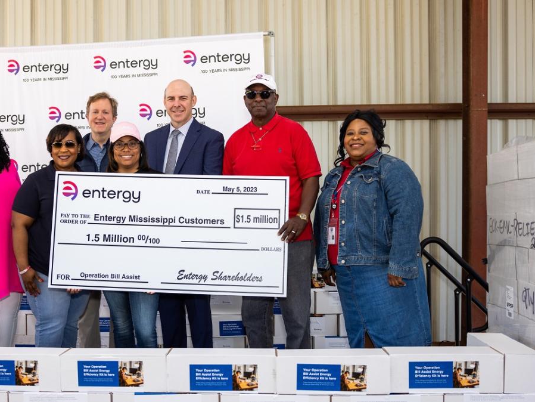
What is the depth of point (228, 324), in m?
3.83
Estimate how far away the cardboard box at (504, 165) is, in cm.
238.3
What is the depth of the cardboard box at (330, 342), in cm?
384.2
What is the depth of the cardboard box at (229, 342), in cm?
385.7
